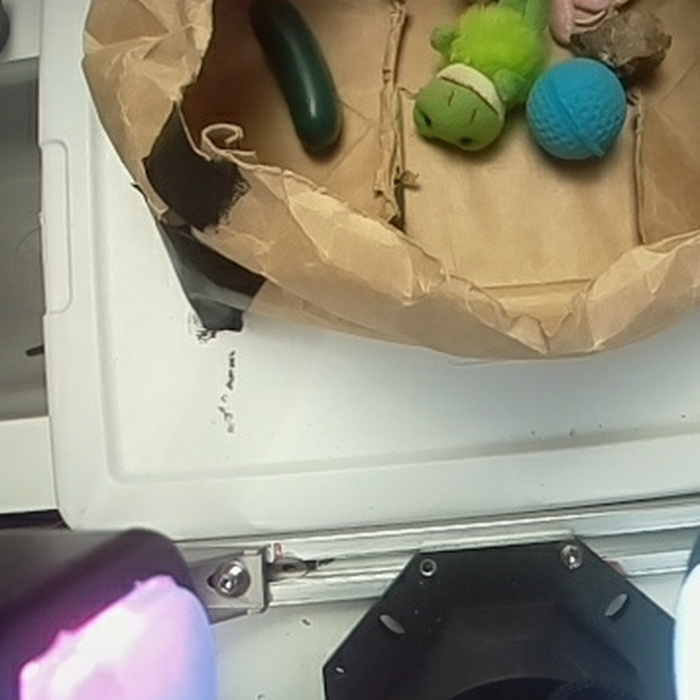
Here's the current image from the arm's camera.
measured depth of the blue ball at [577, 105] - 25.8cm
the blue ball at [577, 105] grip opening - 4.0cm
